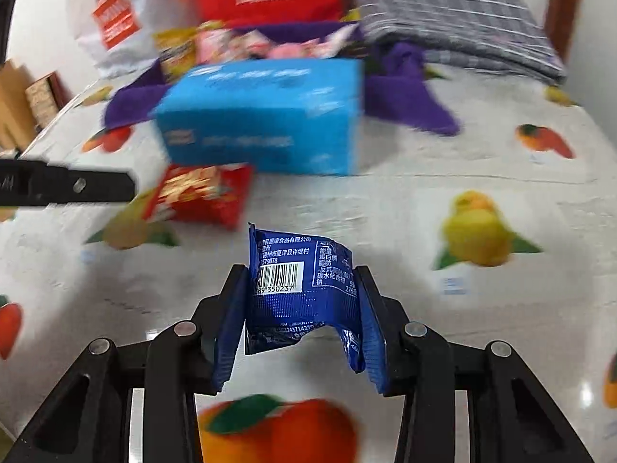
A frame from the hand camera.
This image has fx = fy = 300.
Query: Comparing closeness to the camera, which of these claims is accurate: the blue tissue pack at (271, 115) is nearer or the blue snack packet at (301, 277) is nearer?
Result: The blue snack packet is nearer
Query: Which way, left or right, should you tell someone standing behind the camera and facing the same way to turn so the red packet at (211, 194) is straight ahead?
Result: Left
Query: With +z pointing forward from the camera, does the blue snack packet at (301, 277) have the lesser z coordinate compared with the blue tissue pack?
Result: Yes
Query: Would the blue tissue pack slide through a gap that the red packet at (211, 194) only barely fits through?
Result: No
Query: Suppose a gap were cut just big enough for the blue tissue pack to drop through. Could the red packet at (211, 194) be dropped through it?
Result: Yes
